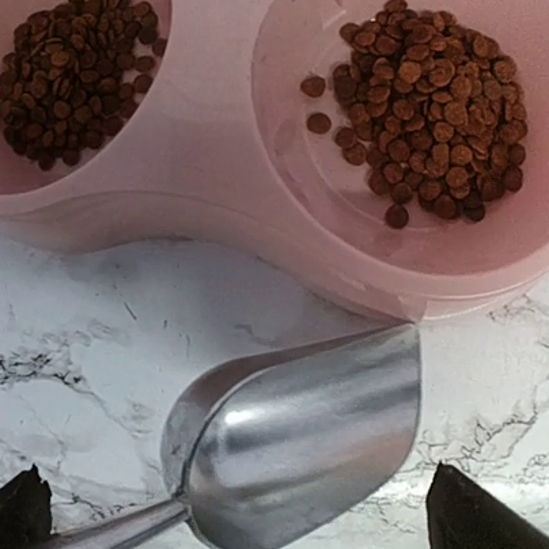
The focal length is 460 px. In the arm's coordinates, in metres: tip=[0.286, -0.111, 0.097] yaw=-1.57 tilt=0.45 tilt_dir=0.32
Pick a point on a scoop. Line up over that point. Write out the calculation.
Scoop: pixel (283, 436)
Going straight down, the gripper lands at: (247, 469)
Error right in the image ≈ 0.009 m
Error up in the image ≈ 0.008 m
Image right, in the arm's axes = (cos(yaw), sin(yaw)) = (cos(-1.57), sin(-1.57)) = (0.001, -1.000)
Image up, in the arm's axes = (-sin(yaw), cos(yaw)) = (1.000, 0.001)
Move = error right * image right + error up * image up = 0.009 * (0.001, -1.000) + 0.008 * (1.000, 0.001) = (0.008, -0.009) m
Target = tip + move = (0.286, -0.111) + (0.008, -0.009) = (0.294, -0.120) m
Distance to move = sqrt(0.008^2 + (-0.009)^2) = 0.012 m
Lined up to begin with (within 0.02 m)? 0.012 < 0.02, so yes
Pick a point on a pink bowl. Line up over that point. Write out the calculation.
Pink bowl: pixel (216, 158)
Going straight down, the gripper lands at: (247, 469)
Error right in the image ≈ -0.012 m
Error up in the image ≈ 0.085 m
Image right, in the arm's axes = (cos(yaw), sin(yaw)) = (cos(-1.57), sin(-1.57)) = (0.001, -1.000)
Image up, in the arm's axes = (-sin(yaw), cos(yaw)) = (1.000, 0.001)
Move = error right * image right + error up * image up = -0.012 * (0.001, -1.000) + 0.085 * (1.000, 0.001) = (0.085, 0.012) m
Target = tip + move = (0.286, -0.111) + (0.085, 0.012) = (0.371, -0.099) m
Distance to move = sqrt(0.085^2 + 0.012^2) = 0.086 m
Lined up to begin with (within 0.02 m)? 0.086 >= 0.02, so no
